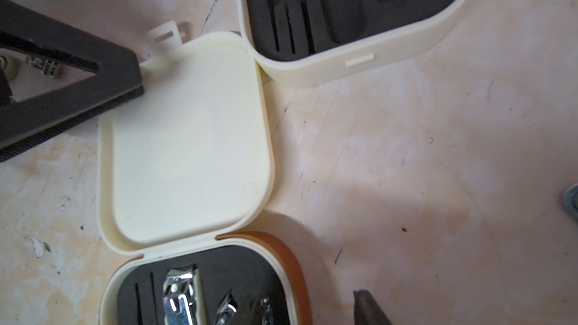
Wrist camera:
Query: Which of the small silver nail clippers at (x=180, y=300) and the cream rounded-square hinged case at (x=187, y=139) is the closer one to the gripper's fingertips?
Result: the small silver nail clippers
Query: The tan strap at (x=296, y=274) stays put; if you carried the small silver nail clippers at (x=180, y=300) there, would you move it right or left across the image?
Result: right
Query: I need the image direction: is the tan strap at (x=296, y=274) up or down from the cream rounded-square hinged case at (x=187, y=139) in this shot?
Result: down
